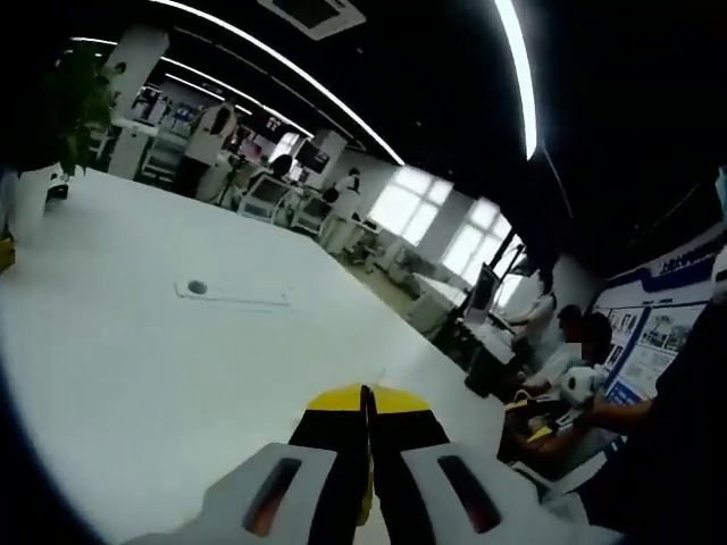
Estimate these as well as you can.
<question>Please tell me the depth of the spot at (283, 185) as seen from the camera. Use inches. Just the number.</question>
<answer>88.5</answer>
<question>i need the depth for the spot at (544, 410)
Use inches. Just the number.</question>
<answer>12.1</answer>
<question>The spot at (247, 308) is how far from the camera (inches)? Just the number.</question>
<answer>16.4</answer>
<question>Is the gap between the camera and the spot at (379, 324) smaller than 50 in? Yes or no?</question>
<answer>yes</answer>
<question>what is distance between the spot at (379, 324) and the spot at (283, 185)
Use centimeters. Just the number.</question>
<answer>206.1</answer>
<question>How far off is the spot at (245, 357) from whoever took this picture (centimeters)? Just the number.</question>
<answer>31.1</answer>
